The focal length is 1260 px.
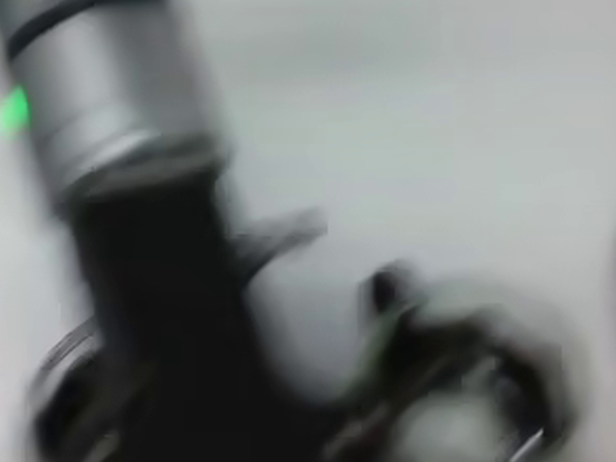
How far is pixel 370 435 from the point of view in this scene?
332 mm

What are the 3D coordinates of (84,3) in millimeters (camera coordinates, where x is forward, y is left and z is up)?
(314, 56, 57)

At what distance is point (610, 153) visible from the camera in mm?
553

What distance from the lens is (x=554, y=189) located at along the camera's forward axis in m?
0.54

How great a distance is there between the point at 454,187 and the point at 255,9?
0.13 meters

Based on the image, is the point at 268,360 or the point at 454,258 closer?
the point at 268,360

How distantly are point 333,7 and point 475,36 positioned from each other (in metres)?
0.07

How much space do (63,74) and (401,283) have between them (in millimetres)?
183

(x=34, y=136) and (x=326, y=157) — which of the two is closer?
(x=34, y=136)

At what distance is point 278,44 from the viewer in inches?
22.75

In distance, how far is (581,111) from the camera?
1.854 ft

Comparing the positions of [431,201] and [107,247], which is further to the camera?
[431,201]

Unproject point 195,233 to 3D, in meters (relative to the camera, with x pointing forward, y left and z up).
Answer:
(0.318, 0.028, -0.001)

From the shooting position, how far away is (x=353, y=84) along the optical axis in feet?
1.86

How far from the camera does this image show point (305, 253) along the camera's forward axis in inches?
20.20

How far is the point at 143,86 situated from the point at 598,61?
32.6 centimetres

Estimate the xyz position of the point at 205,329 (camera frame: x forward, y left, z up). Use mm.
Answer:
(314, 25, -24)

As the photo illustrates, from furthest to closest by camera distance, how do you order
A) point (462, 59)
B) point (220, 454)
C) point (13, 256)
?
1. point (462, 59)
2. point (13, 256)
3. point (220, 454)

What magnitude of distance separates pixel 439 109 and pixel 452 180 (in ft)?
0.13

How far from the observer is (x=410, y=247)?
0.52m

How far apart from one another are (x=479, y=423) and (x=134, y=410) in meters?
0.20

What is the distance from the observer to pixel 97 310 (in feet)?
1.03

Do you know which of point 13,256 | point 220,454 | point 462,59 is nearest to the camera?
point 220,454
